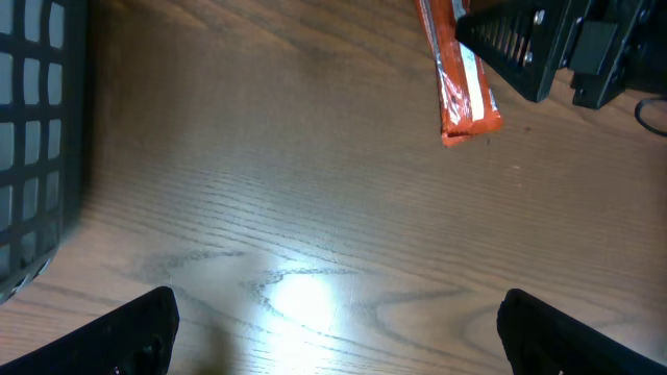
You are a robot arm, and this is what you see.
- Need depth of point column 539, row 247 from the camera. I need it in centimeters. Just the number.
= 33.7
- How far apart, point to point, are point column 600, row 66 and point column 604, row 53? I need it in centimeters. Just the number.
= 0.7
- what is distance between point column 542, row 220 and point column 276, row 346
I need it in centimeters. Just the number.
= 29.2
